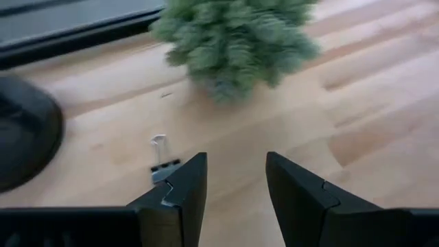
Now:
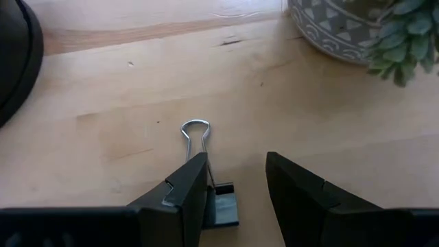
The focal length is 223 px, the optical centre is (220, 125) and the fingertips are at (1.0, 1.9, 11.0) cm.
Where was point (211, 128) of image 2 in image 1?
[165, 138]
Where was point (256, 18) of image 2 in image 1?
[176, 81]
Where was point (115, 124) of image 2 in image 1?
[114, 147]
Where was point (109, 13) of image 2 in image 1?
[97, 90]
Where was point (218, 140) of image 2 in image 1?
[171, 142]
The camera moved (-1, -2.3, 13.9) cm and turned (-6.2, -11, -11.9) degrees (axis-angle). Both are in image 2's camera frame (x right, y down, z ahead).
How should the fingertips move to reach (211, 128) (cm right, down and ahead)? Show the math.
In image 1: (165, 138)
Lens distortion: small
Without the rotation = (165, 138) rotated by (6.2, 11, 11.9) degrees = (210, 107)
Shift in y = 107 − 128 = -21 px
Pixels from centre = 107 − 125 = -18 px
Depth = (focal length × move down − pixels from centre × move ahead) / shift = (223 × (-2.3) − (-18) × 13.9) / (-21) = (-512.9 − (-250.2)) / (-21) = -262.7 / (-21) = 12.5 cm
Right of the camera = (x − centre x) × depth / focal length = (211 − 220) × 12.5 / 223 = -0.5 cm
Down from the camera = (y − centre y) × depth / focal length = (128 − 125) × 12.5 / 223 = 0.2 cm
Offset = (right, down, depth) − fingertips = (-0.5, 0.2, 12.5) − (1.0, 1.9, 11.0) = (-1.5, -1.7, 1.5) cm
If I closed now, would that point be between the fingertips? no
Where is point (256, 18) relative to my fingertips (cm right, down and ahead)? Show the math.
In image 1: (176, 81)
Lens distortion: small
Without the rotation = (176, 81) rotated by (6.2, 11, 11.9) degrees = (231, 52)
Shift in y = 52 − 18 = 34 px
Pixels from centre = 52 − 125 = -73 px
Depth = (focal length × move down − pixels from centre × move ahead) / shift = (223 × (-2.3) − (-73) × 13.9) / 34 = (-512.9 − (-1014.7)) / 34 = 501.8 / 34 = 14.8 cm
Right of the camera = (x − centre x) × depth / focal length = (256 − 220) × 14.8 / 223 = 2.4 cm
Down from the camera = (y − centre y) × depth / focal length = (18 − 125) × 14.8 / 223 = -7.1 cm
Offset = (right, down, depth) − fingertips = (2.4, -7.1, 14.8) − (1.0, 1.9, 11.0) = (1.4, -9.0, 3.8) cm
If I closed now, would that point be between the fingertips? no
